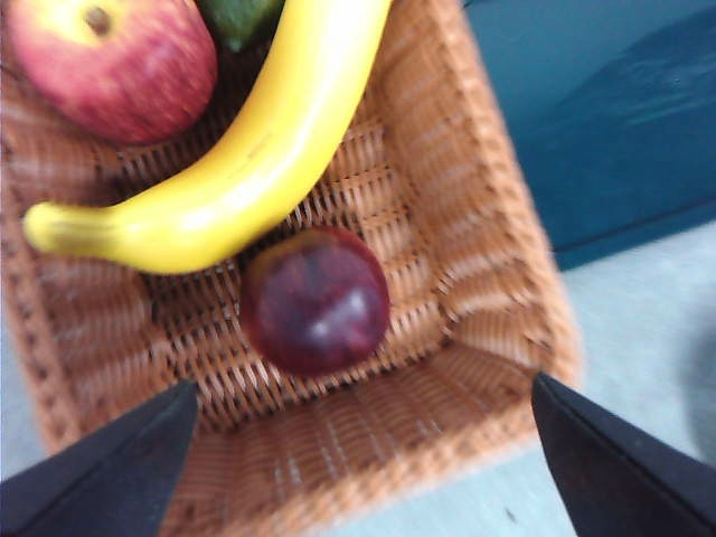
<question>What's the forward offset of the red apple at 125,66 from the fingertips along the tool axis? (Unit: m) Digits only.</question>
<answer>0.086</answer>
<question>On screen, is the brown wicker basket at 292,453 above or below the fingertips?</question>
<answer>below</answer>
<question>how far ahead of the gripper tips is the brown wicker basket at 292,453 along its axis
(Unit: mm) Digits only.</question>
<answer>60</answer>
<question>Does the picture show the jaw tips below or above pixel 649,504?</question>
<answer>above</answer>
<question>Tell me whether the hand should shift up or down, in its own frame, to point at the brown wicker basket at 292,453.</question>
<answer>down</answer>
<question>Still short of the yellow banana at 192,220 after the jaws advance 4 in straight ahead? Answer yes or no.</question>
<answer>no</answer>
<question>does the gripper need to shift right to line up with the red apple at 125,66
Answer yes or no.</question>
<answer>no</answer>
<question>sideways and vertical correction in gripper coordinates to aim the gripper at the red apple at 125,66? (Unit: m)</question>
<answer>0.085 left / 0.075 up</answer>
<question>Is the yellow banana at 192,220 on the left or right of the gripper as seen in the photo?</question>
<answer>left</answer>
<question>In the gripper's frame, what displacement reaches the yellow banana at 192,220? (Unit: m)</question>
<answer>0.066 left / 0.021 up / 0.080 forward</answer>
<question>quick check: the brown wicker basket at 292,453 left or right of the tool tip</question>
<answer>left</answer>
